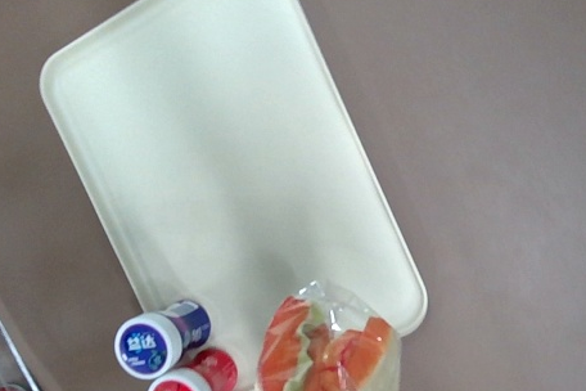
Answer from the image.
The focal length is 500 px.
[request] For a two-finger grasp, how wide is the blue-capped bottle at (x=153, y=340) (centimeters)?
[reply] 4.7 centimeters.
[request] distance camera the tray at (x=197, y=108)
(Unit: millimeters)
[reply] 468 millimeters.
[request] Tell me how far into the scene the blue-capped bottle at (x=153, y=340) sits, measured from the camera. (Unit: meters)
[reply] 0.417 meters.
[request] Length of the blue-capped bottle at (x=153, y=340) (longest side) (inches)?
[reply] 3.7 inches.
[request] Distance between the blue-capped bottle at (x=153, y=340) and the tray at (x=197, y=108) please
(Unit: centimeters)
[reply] 22.0 centimeters.
